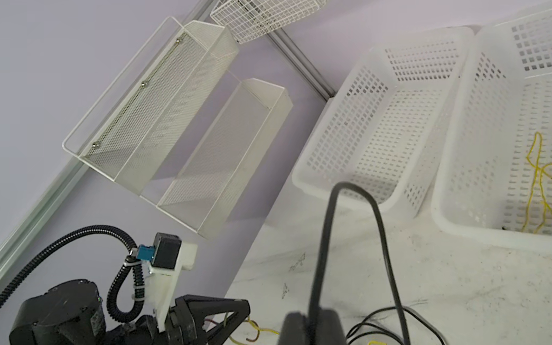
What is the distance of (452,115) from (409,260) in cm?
21.7

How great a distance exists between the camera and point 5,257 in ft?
2.149

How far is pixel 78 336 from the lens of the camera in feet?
1.209

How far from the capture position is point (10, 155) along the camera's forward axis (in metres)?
0.650

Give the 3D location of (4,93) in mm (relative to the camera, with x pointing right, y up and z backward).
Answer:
(-453, 130, -633)

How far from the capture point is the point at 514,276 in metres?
0.433

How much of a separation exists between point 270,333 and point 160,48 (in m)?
0.567

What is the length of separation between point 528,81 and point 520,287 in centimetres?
31.1

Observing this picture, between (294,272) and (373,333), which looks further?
(294,272)

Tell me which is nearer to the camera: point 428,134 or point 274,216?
point 428,134

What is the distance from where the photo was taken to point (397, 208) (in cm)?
52.0

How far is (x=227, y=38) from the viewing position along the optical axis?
2.204 ft

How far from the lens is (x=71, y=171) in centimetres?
68.4

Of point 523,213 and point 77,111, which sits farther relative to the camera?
point 77,111

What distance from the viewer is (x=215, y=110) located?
82.4 cm

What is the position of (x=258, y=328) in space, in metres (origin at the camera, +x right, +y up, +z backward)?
(-0.028, -0.268, -0.712)

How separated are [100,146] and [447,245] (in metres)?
0.623

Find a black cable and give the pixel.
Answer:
(325, 235)
